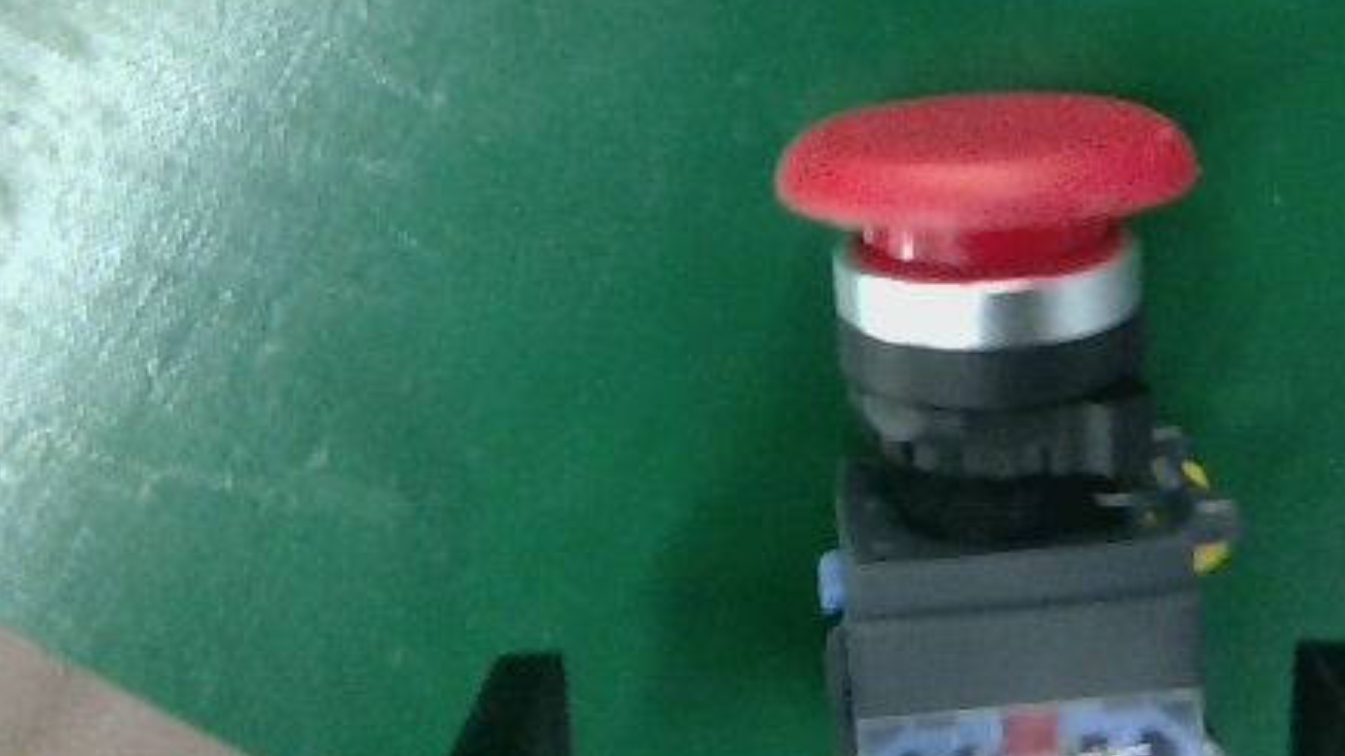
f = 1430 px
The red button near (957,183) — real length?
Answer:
4.1 cm
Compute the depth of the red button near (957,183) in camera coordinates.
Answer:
13.4 cm
